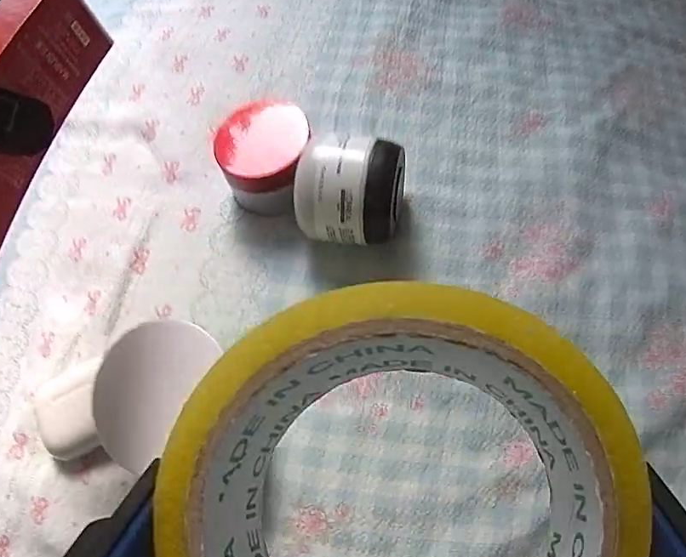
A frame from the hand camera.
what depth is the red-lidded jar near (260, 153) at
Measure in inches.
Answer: About 10.5 in from the camera.
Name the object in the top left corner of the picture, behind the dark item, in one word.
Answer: Box
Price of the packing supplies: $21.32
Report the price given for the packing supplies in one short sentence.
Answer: The packing supplies cost $21.32.
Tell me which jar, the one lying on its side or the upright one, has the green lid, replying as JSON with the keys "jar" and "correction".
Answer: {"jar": null, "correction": "Neither jar has a green lid; the upright one's lid is red and the one on its side has a black lid."}
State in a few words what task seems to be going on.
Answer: Handling a roll of tape
